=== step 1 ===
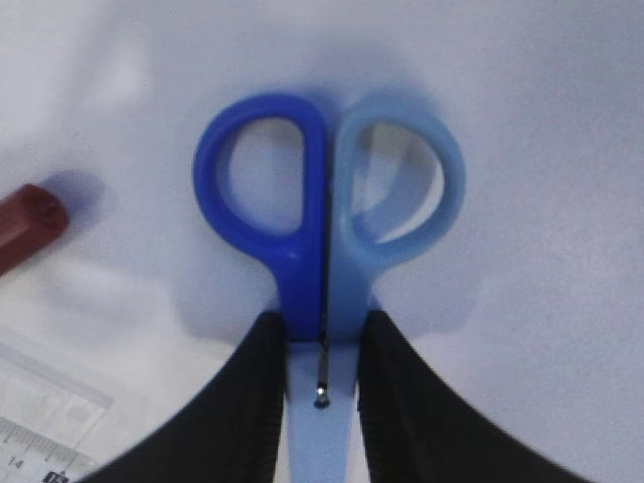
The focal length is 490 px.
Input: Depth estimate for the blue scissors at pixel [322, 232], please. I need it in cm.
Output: around 10 cm
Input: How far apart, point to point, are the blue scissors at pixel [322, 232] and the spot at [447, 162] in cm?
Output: around 3 cm
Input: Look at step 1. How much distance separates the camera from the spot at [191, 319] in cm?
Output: around 12 cm
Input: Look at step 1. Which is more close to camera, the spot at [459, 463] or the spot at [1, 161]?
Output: the spot at [459, 463]
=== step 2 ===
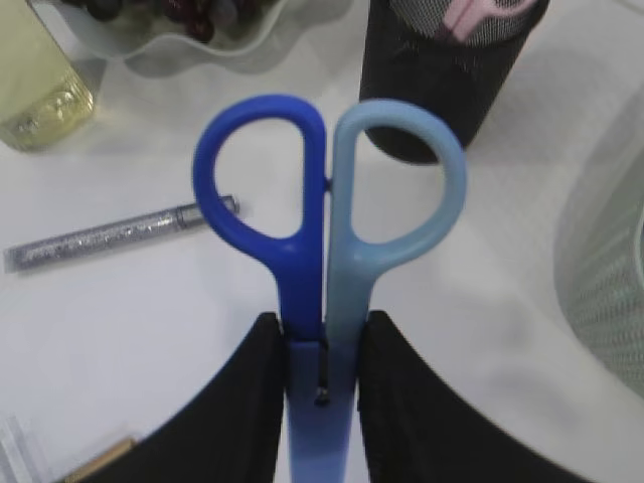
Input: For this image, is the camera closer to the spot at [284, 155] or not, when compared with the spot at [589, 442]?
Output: no
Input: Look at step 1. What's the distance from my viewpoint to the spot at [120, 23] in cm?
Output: around 9 cm
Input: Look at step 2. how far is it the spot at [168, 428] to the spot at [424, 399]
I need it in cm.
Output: around 4 cm
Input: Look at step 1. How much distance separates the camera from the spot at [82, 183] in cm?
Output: around 10 cm
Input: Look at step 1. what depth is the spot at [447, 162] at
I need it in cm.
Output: around 10 cm
